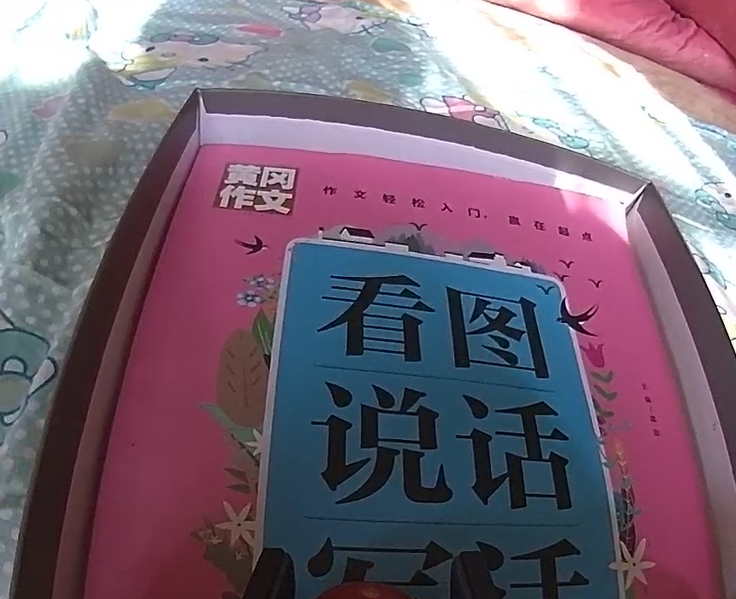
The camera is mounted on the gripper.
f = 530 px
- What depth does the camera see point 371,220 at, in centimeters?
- ~21.5 cm
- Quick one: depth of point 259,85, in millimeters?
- ~289 mm
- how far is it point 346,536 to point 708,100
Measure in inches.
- ~28.1 in
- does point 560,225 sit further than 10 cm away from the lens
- Yes
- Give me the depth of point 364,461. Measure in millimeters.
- ~146 mm
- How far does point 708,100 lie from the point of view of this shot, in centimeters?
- ~56.2 cm
